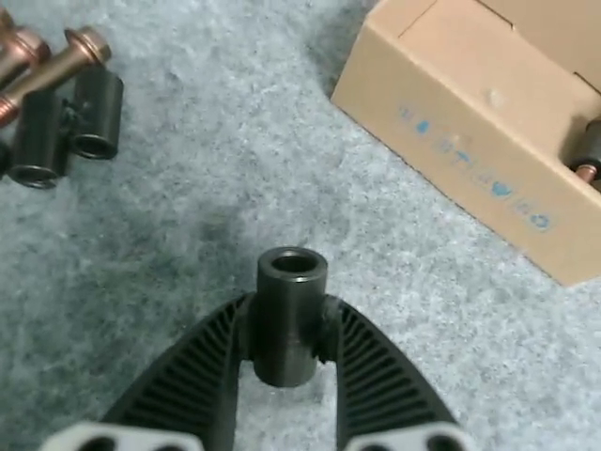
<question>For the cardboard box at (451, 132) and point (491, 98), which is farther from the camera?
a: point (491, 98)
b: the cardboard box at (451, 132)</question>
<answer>a</answer>
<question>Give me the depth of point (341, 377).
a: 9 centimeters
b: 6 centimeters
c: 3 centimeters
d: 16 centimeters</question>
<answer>a</answer>
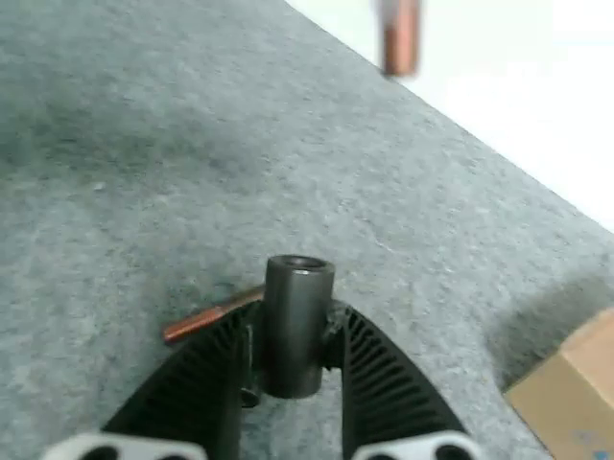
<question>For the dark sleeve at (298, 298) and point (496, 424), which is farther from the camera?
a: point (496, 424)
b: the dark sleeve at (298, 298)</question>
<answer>a</answer>
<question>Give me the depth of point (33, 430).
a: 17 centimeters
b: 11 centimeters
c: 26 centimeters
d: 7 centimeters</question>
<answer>a</answer>
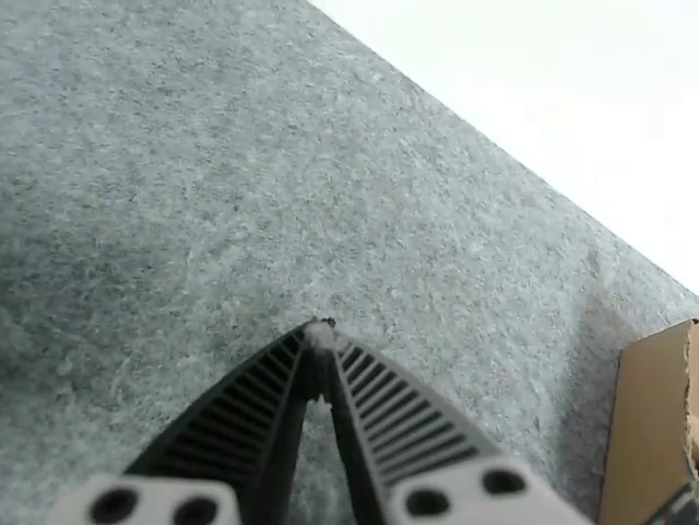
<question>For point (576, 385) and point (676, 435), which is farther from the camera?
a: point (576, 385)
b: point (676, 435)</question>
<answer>a</answer>
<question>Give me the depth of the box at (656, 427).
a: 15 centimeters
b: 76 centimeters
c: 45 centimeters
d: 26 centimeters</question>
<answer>d</answer>
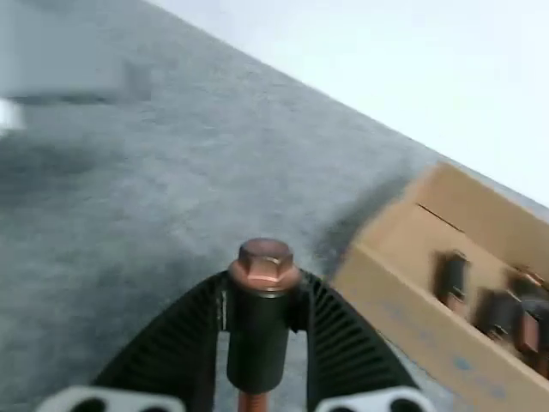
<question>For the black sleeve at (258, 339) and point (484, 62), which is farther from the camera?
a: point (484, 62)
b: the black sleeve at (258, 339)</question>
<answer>a</answer>
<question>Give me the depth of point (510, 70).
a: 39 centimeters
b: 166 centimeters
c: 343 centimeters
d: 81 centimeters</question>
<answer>a</answer>
